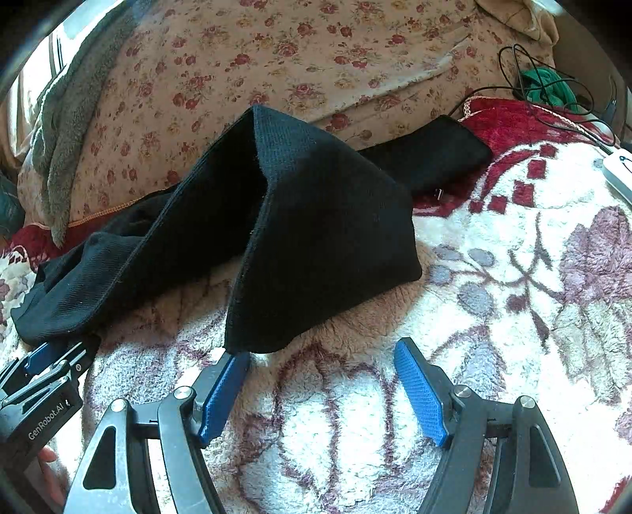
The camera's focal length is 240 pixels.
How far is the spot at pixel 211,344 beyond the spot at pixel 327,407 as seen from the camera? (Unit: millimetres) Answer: Around 25 mm.
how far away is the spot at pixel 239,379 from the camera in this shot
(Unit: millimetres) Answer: Around 98 mm.
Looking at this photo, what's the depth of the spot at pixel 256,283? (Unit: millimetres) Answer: Around 94 mm.
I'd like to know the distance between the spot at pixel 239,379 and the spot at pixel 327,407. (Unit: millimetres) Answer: Around 41 mm.
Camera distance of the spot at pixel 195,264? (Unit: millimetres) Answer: Around 153 mm.
